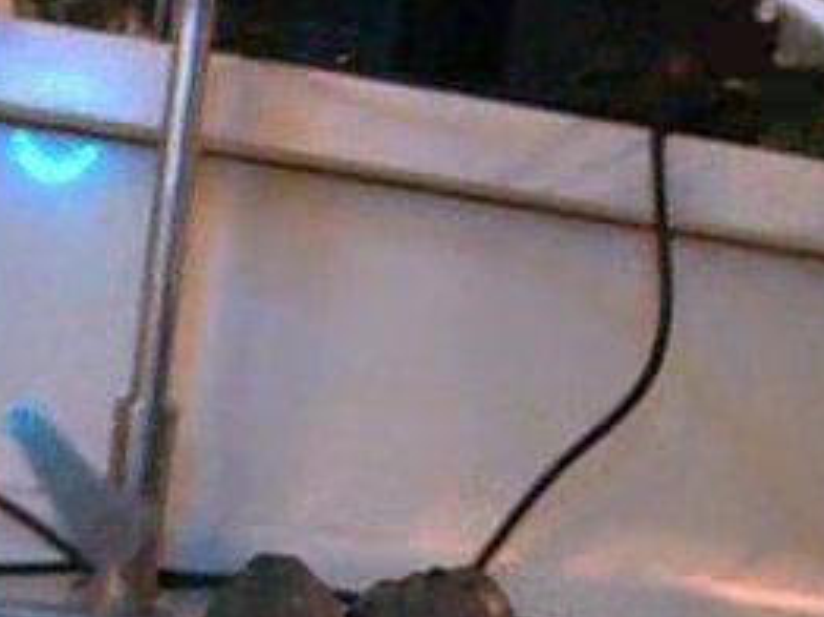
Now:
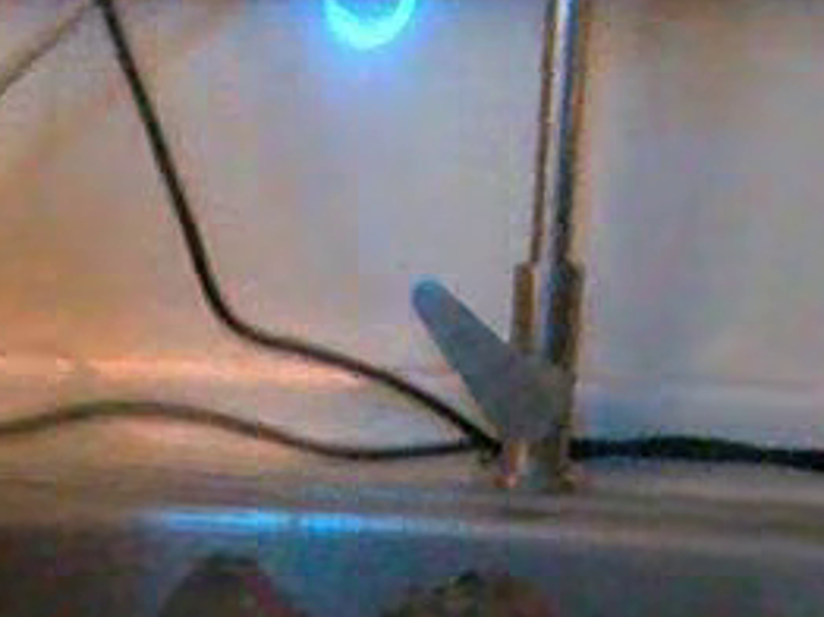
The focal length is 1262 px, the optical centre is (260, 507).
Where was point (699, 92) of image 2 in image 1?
[293, 266]
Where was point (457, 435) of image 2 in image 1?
[54, 556]
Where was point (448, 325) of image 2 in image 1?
[42, 448]
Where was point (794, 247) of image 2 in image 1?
[366, 412]
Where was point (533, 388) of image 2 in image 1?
[123, 517]
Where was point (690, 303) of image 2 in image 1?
[276, 453]
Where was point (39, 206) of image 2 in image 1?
out of view
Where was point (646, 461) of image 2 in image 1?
hidden
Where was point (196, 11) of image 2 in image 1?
out of view
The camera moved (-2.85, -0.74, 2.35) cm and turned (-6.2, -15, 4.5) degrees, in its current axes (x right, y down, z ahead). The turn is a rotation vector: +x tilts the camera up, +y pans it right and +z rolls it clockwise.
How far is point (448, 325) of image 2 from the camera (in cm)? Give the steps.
In image 1: (42, 448)
Lens distortion: small
With the camera's turn undone = (42, 448) rotated by (6.2, 15, -4.5) degrees = (365, 315)
Parallax in x = 365 - 448 = -83 px
Pixels from centre = 365 - 260 = 105 px
Depth = (focal length · move right - pixels from centre · move ahead) / parallax = (1262 · (-2.85) - 105 · 2.35) / (-83) = (-3596.7 - 246.75) / (-83) = -3843.45 / (-83) = 46.3 cm
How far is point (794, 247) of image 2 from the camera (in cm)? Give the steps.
In image 1: (366, 412)
Lens distortion: small
With the camera's turn undone = (366, 412) rotated by (6.2, 15, -4.5) degrees = (704, 240)
Parallax in x = 704 - 794 = -90 px
Pixels from centre = 704 - 260 = 444 px
Depth = (focal length · move right - pixels from centre · move ahead) / parallax = (1262 · (-2.85) - 444 · 2.35) / (-90) = (-3596.7 - 1043.4) / (-90) = -4640.1 / (-90) = 51.6 cm
